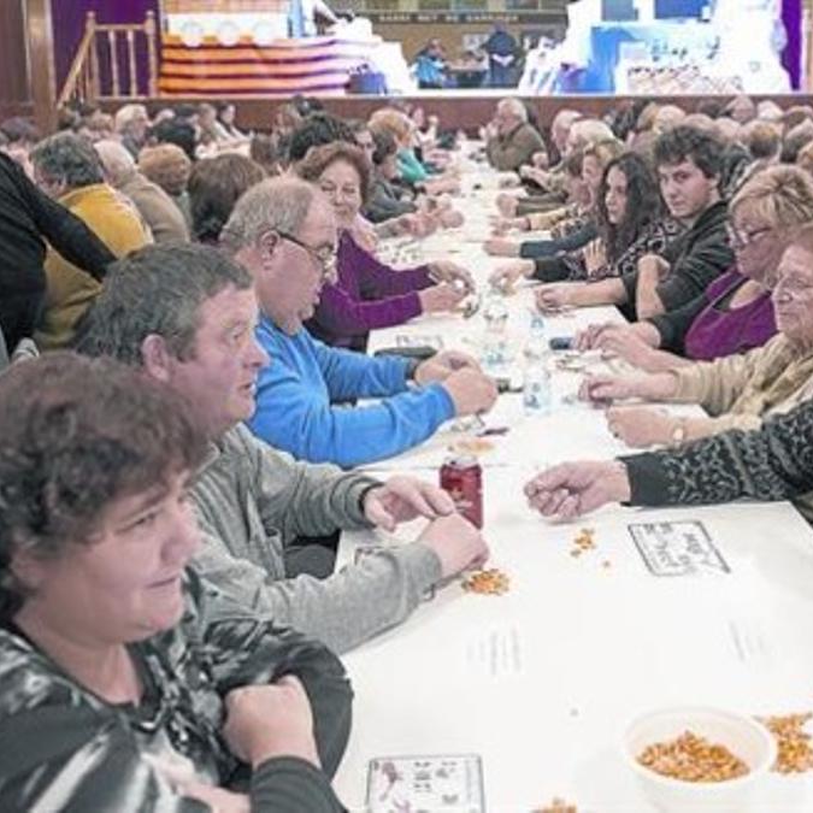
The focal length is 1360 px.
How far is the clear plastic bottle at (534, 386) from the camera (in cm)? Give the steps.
Edges: (536, 354), (536, 411)
Actual span ≈ 13.3 cm
Span in the image = 411 - 354 = 57 px
Distance from the camera = focal length × actual span / span in the image = 1360 × 13.3 / 57 = 317.3 cm
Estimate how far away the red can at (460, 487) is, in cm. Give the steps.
Edges: (472, 456), (474, 526)
Actual span ≈ 11.3 cm
Span in the image = √((474 - 472)² + (526 - 456)²) = 70 px
Distance from the camera = focal length × actual span / span in the image = 1360 × 11.3 / 70 = 219.5 cm
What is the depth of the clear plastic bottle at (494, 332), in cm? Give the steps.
Edges: (494, 293), (493, 372)
Actual span ≈ 22.3 cm
Span in the image = √((494 - 493)² + (372 - 293)²) = 79 px
Distance from the camera = focal length × actual span / span in the image = 1360 × 22.3 / 79 = 383.9 cm
